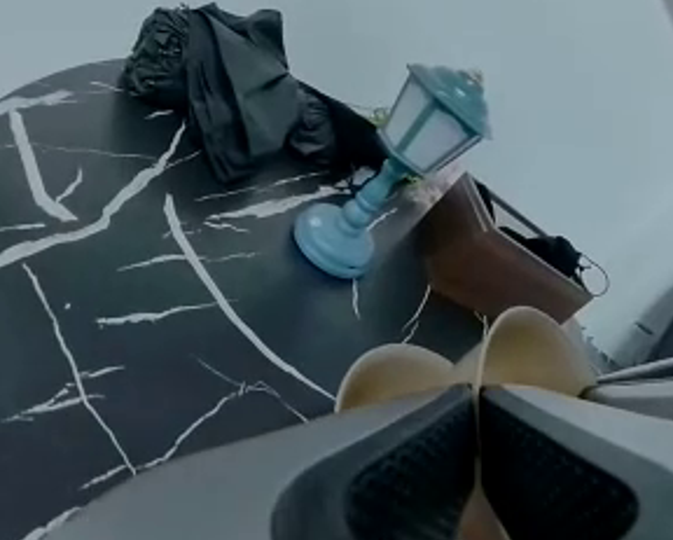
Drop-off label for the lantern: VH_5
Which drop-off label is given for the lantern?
VH_5
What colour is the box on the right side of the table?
Brown
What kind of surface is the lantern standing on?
A dark, marble-look tabletop
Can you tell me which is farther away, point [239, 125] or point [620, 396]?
I'd go with point [239, 125].
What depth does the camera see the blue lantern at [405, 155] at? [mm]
Close to 235 millimetres.
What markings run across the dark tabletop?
White, vein-like streaks
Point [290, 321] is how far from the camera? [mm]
Approximately 245 millimetres.
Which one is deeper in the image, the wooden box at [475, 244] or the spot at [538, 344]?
That would be the wooden box.
